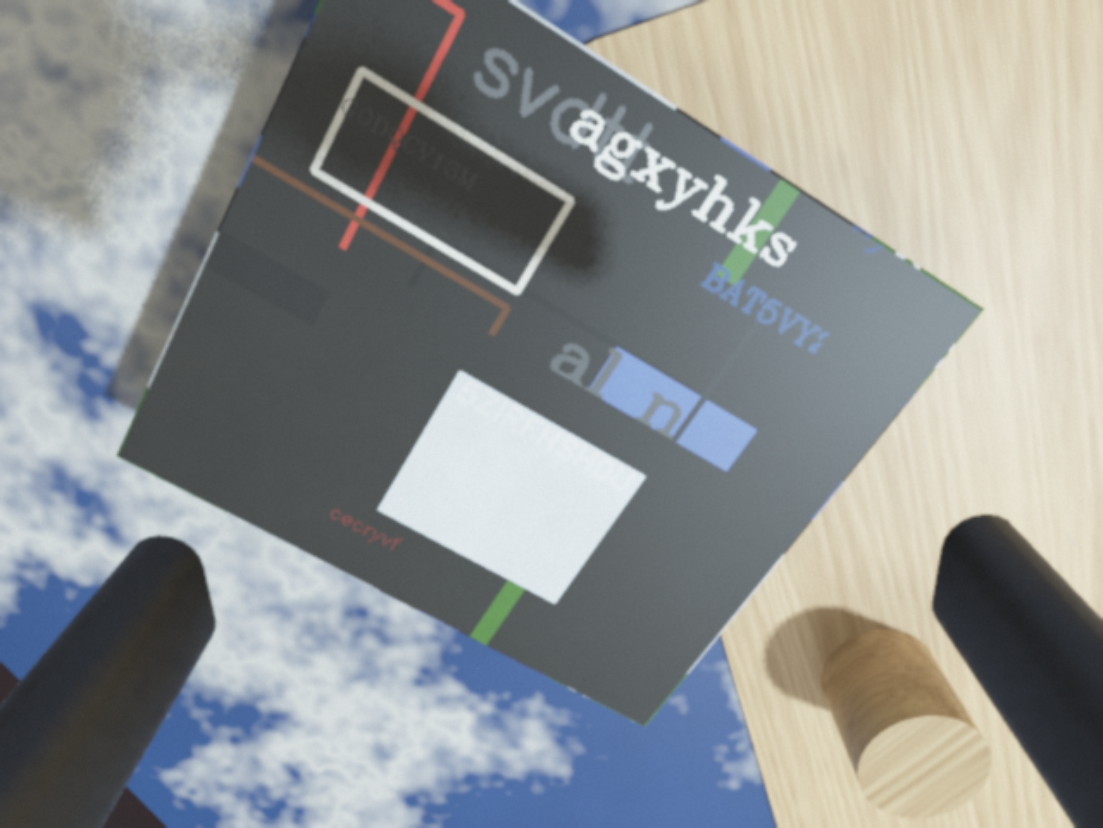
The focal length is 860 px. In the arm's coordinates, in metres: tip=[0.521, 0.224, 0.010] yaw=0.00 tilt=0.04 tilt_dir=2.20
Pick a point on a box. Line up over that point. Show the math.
Box: at (529, 345)
Where the gripper would land: (574, 357)
Gap right in the image ≈ -0.011 m
Gap up in the image ≈ 0.004 m
Image right, in the arm's axes = (cos(yaw), sin(yaw)) = (cos(0.00), sin(0.00)) = (1.000, 0.000)
Image up, in the arm's axes = (-sin(yaw), cos(yaw)) = (0.000, 1.000)
Move = gap right × image right + gap up × image up = -0.011 × (1.000, 0.000) + 0.004 × (0.000, 1.000) = (-0.011, 0.004) m
Target = tip + move = (0.521, 0.224) + (-0.011, 0.004) = (0.510, 0.228) m
Distance to move = √((-0.011)² + 0.004²) = 0.012 m
Lined up before the move (within 0.02 m)? 0.012 < 0.02, so yes
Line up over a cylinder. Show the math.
Cylinder: at (903, 725)
Where the gripper would land: (574, 357)
Gap right in the image ≈ 0.086 m
Gap up in the image ≈ -0.100 m
Image right, in the arm's axes = (cos(yaw), sin(yaw)) = (cos(0.00), sin(0.00)) = (1.000, 0.000)
Image up, in the arm's axes = (-sin(yaw), cos(yaw)) = (0.000, 1.000)
Move = gap right × image right + gap up × image up = 0.086 × (1.000, 0.000) + (-0.100) × (0.000, 1.000) = (0.086, -0.100) m
Target = tip + move = (0.521, 0.224) + (0.086, -0.100) = (0.607, 0.124) m
Distance to move = √(0.086² + (-0.100)²) = 0.132 m
Lined up before the move (within 0.02 m)? 0.132 ≥ 0.02, so no
